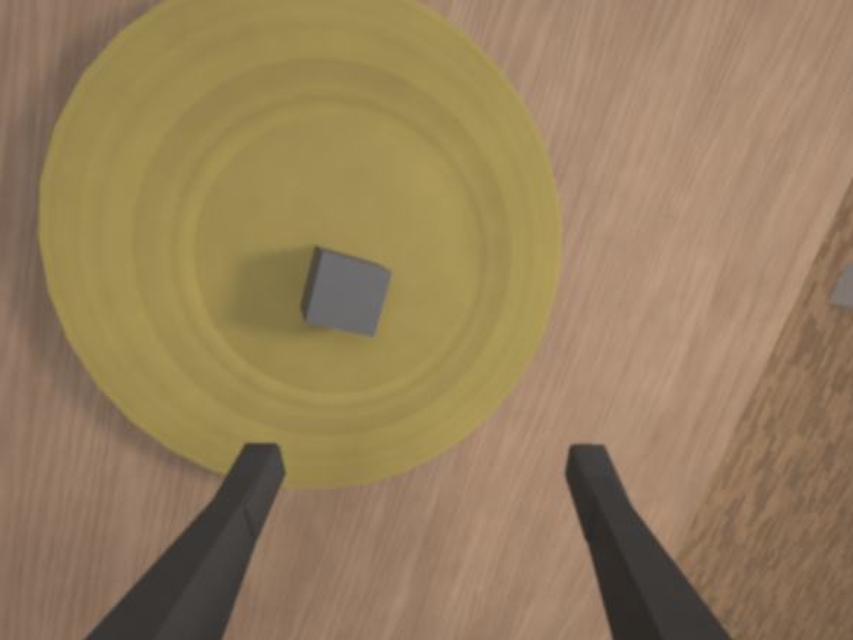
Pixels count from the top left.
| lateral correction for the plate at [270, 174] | Left |
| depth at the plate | 22.1 centimetres |
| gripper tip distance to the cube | 12.9 centimetres |
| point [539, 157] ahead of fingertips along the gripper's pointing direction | 19.4 centimetres |
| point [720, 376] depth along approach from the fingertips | 25.5 centimetres |
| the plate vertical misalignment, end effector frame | 4.2 centimetres up |
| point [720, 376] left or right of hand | Right |
